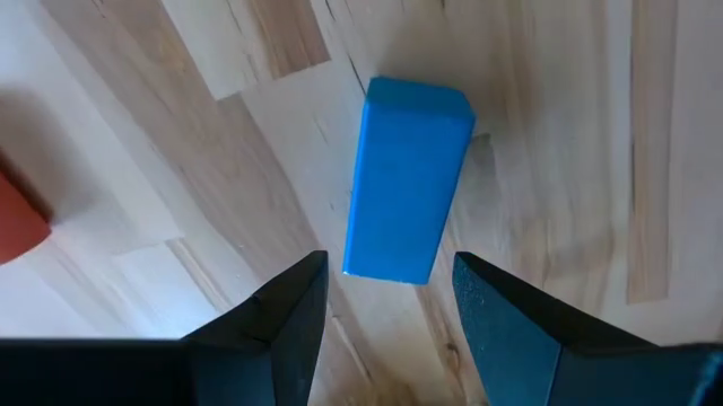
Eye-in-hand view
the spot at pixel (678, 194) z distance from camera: 0.13 m
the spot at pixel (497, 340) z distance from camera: 0.08 m
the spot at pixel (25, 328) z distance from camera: 0.19 m
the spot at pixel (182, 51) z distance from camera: 0.12 m
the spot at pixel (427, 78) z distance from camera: 0.12 m
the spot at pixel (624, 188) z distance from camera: 0.13 m
